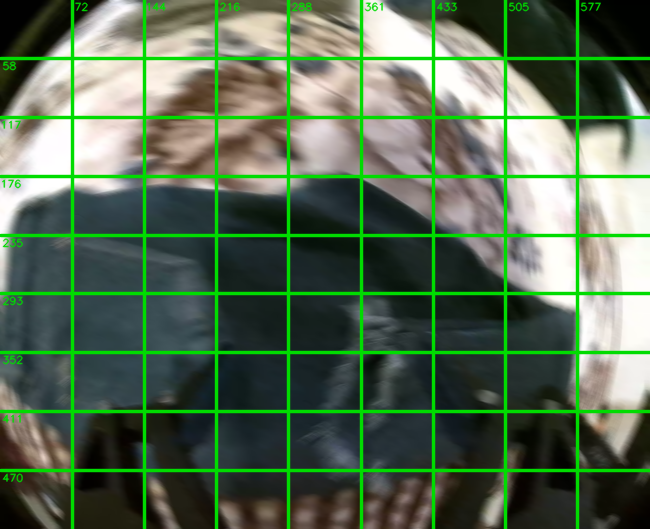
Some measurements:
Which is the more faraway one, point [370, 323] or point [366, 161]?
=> point [366, 161]
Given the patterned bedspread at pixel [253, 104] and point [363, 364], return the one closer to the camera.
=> point [363, 364]
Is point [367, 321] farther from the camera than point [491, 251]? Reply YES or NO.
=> NO
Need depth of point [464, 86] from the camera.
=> approximately 17.8 cm
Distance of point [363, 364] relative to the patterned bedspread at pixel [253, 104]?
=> approximately 17.0 cm
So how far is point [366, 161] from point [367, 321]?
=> approximately 9.7 cm
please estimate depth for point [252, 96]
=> approximately 12.8 cm
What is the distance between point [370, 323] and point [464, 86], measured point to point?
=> approximately 27.4 cm
